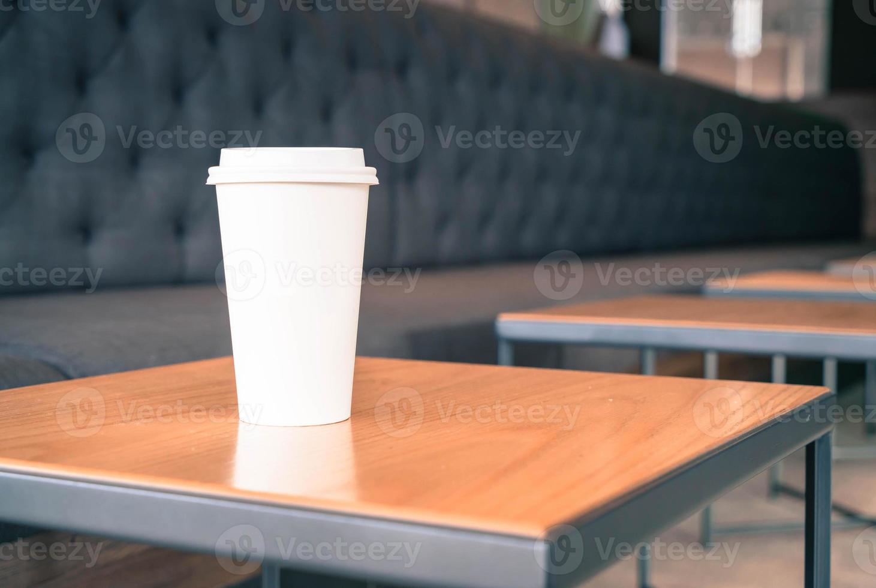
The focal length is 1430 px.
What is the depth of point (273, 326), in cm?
77.7
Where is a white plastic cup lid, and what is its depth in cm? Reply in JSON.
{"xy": [292, 165], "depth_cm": 76.6}
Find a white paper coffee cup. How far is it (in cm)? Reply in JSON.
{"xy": [294, 276], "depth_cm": 77.5}
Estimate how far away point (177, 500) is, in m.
0.694
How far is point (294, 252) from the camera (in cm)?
77.1
